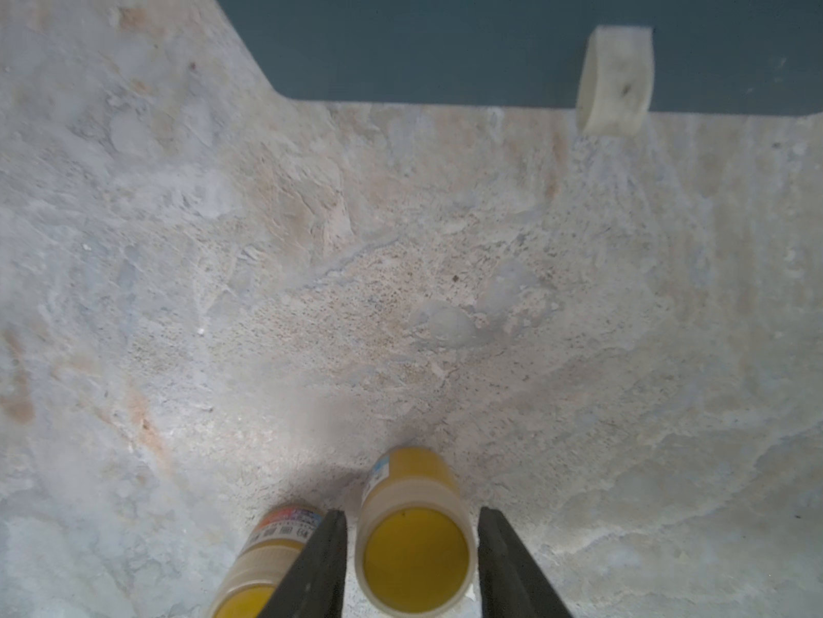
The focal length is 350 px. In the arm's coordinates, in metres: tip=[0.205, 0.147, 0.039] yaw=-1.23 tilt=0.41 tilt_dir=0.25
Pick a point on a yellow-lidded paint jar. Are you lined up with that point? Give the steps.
Yellow-lidded paint jar: pixel (422, 509)
Spot straight below the gripper: (414, 523)
Offset right in the image ≈ 0.002 m
Offset up in the image ≈ 0.006 m
Image right, in the arm's axes = (cos(yaw), sin(yaw)) = (cos(-1.23), sin(-1.23)) = (0.334, -0.942)
Image up, in the arm's axes = (-sin(yaw), cos(yaw)) = (0.942, 0.334)
Move = offset right × image right + offset up × image up = 0.002 × (0.334, -0.942) + 0.006 × (0.942, 0.334) = (0.006, 0.000) m
Target = tip + move = (0.205, 0.147) + (0.006, 0.000) = (0.211, 0.147) m
Length of the move = √(0.006² + 0.000²) = 0.006 m
Lined up (within 0.02 m)? 0.006 < 0.02, so yes
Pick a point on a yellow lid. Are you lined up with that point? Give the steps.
Yellow lid: pixel (414, 563)
Spot straight below the gripper: (414, 523)
Offset right in the image ≈ 0.000 m
Offset up in the image ≈ -0.007 m
Image right, in the arm's axes = (cos(yaw), sin(yaw)) = (cos(-1.23), sin(-1.23)) = (0.334, -0.942)
Image up, in the arm's axes = (-sin(yaw), cos(yaw)) = (0.942, 0.334)
Move = offset right × image right + offset up × image up = 0.000 × (0.334, -0.942) + (-0.007) × (0.942, 0.334) = (-0.007, -0.002) m
Target = tip + move = (0.205, 0.147) + (-0.007, -0.002) = (0.198, 0.145) m
Length of the move = √((-0.007)² + (-0.002)²) = 0.007 m
Lined up (within 0.02 m)? 0.007 < 0.02, so yes
